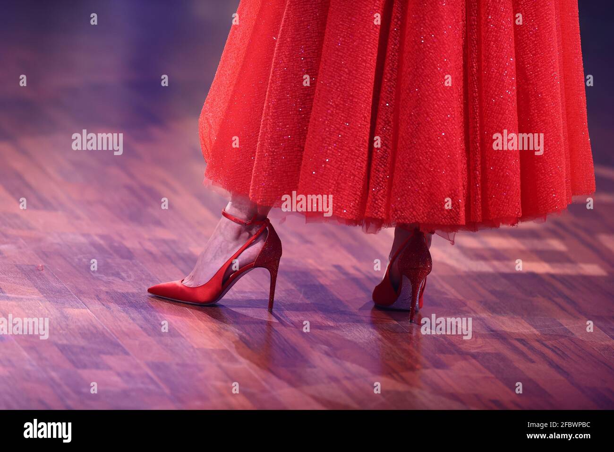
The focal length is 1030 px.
What distance separates the ankle strap at (x=243, y=221) from the camera? Give it in m. -> 1.72 metres
What's the z-distance of the red satin high heel shoe at (x=218, y=279) from the camera? Give it in m. -> 1.72 metres
Check which of point (x=576, y=110) and point (x=497, y=374) is farther from the camera. -> point (x=576, y=110)
Checking: how far is point (x=277, y=32) from my camera right now? Give it in m. -> 1.64 metres
Report the point-to-point distance between the red satin high heel shoe at (x=218, y=279) and the ankle strap at (x=243, y=221). Give it in m. -> 0.11 metres
how far away is point (x=9, y=319) from point (x=576, y=110)
Give it in m. -> 0.99 metres
Depth reading at point (x=9, y=319)? Give it in m. -> 1.57 metres
Any idea how far point (x=277, y=32) is from point (x=497, y=374)? Give it in m. -> 0.63 metres
